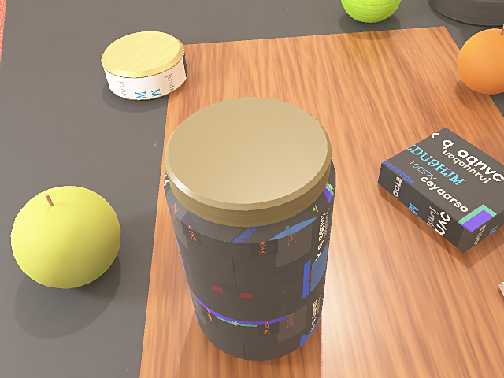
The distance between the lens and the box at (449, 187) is 37.1cm.
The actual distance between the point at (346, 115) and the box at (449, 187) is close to 13.7cm.
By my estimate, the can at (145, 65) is 48.6cm from the camera.
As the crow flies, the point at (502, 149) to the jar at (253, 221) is 31.3cm.
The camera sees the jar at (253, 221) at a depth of 21.3cm.
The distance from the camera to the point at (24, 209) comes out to 32.7cm.
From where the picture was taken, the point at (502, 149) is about 43.1cm away.
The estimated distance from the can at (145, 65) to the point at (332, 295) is 29.1cm.
